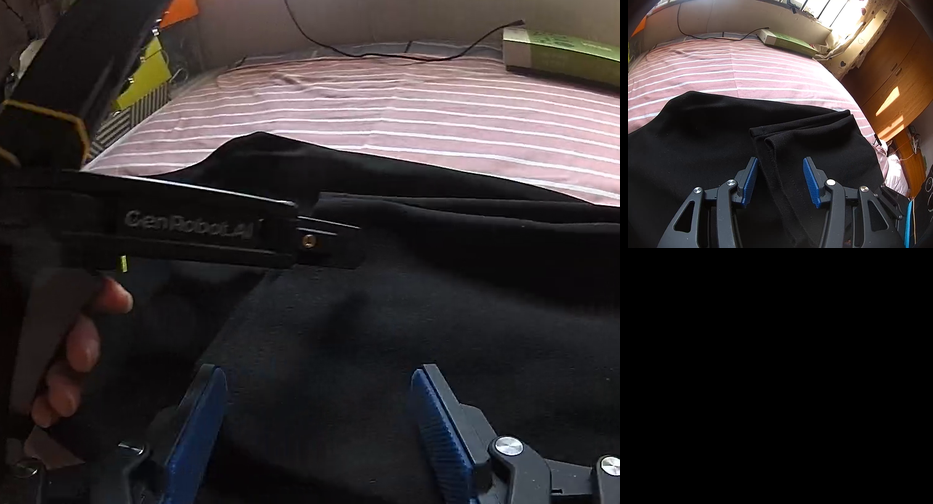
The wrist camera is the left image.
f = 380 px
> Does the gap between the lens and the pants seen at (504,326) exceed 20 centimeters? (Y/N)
N
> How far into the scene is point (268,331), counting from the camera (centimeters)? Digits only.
15.9
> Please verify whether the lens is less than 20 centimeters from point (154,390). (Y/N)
Y
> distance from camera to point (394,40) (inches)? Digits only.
24.9
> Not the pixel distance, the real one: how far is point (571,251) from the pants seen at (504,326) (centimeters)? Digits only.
5.8
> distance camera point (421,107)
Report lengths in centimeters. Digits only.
35.4
